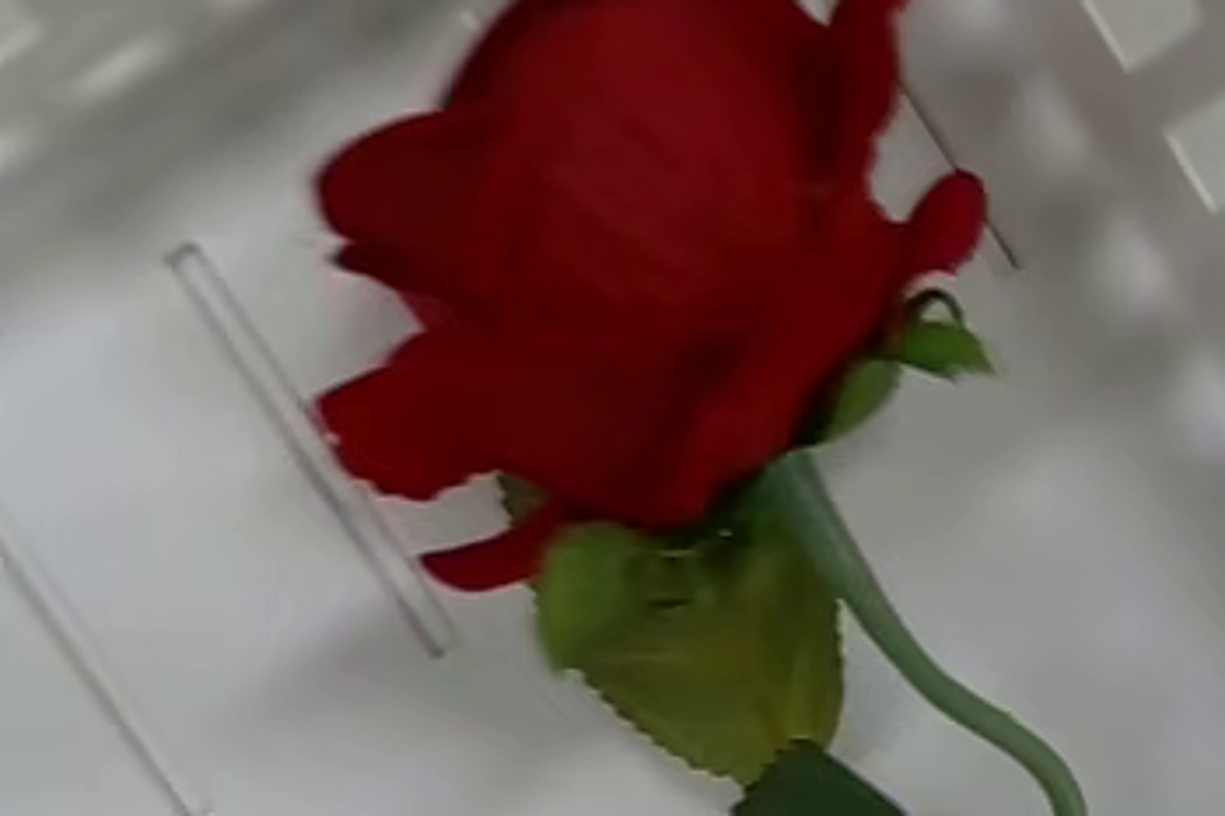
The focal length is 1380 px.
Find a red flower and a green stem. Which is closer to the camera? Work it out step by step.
Red flower: pixel (621, 243), depth ≈ 14.5 cm
Green stem: pixel (792, 492), depth ≈ 20.2 cm
Comparison: 14.5 < 20.2
Answer: red flower
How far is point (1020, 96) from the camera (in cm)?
21.6
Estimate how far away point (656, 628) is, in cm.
20.8
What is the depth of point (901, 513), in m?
0.218
